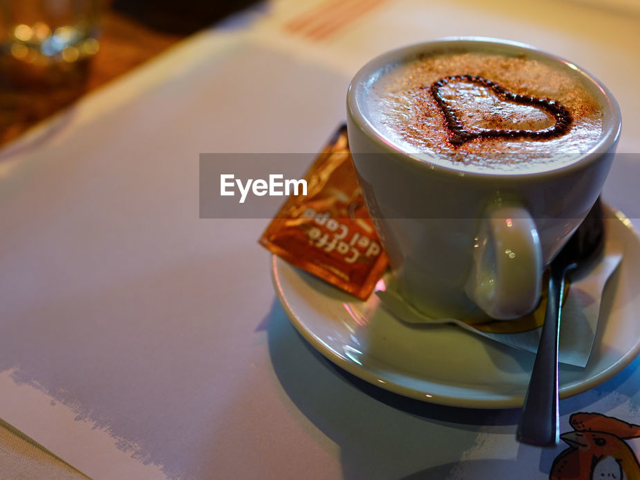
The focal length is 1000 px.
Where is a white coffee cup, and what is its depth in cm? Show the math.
Pixel: (469, 205)
Opposite edges: (357, 74), (540, 287)
Apparent size = √((540 − 357)² + (287 − 74)²) = 281 px
Real size ≈ 9.6 cm
Depth = focal length × real size ÷ apparent size = 1000 × 9.6 ÷ 281 = 34.2 cm
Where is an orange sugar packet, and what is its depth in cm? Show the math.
Pixel: (329, 225)
Opposite edges: (316, 156), (341, 288)
Apparent size = √((341 − 316)² + (288 − 156)²) = 134 px
Real size ≈ 5.3 cm
Depth = focal length × real size ÷ apparent size = 1000 × 5.3 ÷ 134 = 39.6 cm
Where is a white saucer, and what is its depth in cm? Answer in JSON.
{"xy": [458, 348], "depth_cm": 35.5}
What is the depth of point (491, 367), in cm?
34.6
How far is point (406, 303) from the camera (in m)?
0.38
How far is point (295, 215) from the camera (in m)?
0.40
